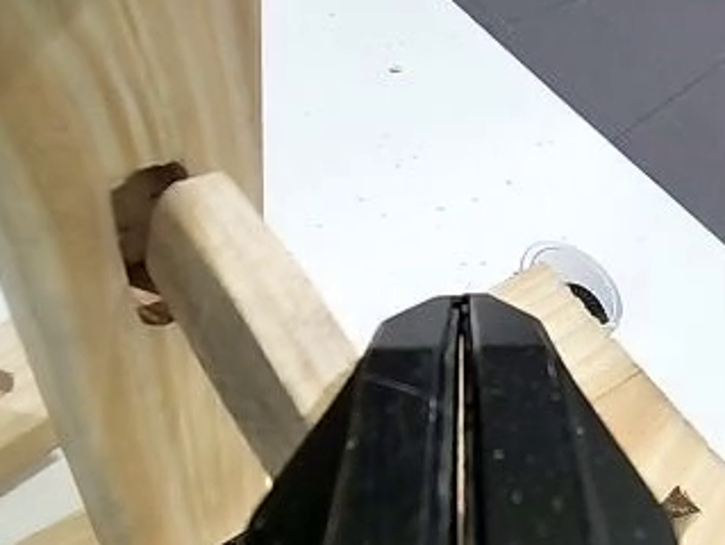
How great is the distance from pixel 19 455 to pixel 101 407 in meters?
0.086

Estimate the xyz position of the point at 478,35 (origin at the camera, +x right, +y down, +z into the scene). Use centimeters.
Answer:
(7.1, -14.4, 41.3)

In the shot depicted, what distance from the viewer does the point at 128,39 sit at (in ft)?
0.293

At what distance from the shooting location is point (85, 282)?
10.5cm

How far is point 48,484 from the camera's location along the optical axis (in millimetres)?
198

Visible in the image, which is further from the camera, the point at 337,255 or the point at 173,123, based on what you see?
the point at 337,255

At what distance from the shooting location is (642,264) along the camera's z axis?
33.7 cm

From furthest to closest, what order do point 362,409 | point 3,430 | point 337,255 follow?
point 337,255 → point 3,430 → point 362,409

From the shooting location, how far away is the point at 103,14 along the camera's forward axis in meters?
0.086

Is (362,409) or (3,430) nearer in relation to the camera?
(362,409)

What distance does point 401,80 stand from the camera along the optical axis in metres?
0.360

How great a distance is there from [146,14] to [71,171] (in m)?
0.022

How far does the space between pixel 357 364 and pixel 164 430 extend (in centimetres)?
6.3

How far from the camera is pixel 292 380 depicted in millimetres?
87

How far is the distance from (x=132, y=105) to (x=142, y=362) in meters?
0.045

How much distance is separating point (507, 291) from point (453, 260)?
0.129 feet

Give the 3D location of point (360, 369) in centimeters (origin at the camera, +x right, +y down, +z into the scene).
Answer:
(0.0, 1.1, 8.1)

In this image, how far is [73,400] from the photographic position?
11.9cm

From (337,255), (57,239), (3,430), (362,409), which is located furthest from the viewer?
(337,255)

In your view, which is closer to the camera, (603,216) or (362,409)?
(362,409)

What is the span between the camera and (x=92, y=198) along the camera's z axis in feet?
0.322

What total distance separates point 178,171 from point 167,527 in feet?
0.280

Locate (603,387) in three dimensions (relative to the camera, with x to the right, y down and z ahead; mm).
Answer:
(89, 43, 245)
